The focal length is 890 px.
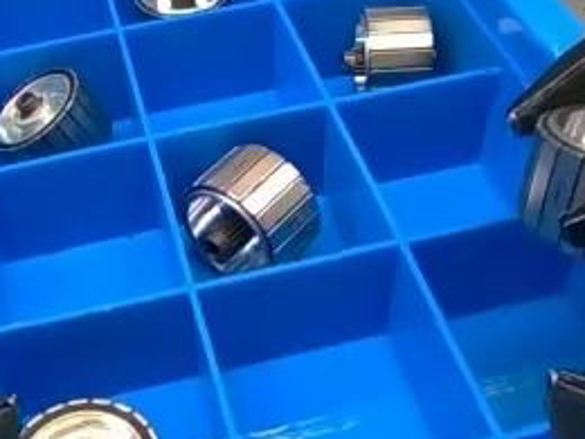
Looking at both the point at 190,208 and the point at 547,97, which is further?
the point at 190,208

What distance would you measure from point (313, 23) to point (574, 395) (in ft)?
0.682

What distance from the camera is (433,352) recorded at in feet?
0.670

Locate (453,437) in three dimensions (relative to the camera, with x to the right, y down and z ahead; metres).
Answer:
(0.036, 0.049, 0.200)

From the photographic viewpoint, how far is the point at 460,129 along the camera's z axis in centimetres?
26.9

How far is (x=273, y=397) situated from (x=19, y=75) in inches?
5.07

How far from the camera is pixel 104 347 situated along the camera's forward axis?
8.18 inches

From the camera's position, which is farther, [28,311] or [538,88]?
[28,311]

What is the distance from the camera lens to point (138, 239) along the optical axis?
0.257 meters

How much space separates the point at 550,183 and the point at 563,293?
73mm

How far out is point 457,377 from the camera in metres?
0.194

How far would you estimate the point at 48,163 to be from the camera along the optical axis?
235 mm

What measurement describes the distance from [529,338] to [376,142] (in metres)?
0.072

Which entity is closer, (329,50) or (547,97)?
(547,97)

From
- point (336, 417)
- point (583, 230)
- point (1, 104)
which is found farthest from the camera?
point (1, 104)

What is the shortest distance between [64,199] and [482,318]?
11.7 cm

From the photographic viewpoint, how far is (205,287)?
0.678ft

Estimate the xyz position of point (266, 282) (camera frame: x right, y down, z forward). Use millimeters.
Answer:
(-7, 15, 211)

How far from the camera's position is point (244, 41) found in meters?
0.287

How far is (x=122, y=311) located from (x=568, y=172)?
3.95 inches

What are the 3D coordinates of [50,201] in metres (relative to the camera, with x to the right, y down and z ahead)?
(-0.068, -0.005, 0.243)

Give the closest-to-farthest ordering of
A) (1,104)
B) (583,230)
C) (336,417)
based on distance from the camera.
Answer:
(583,230), (336,417), (1,104)

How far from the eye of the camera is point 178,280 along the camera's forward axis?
24.8 centimetres
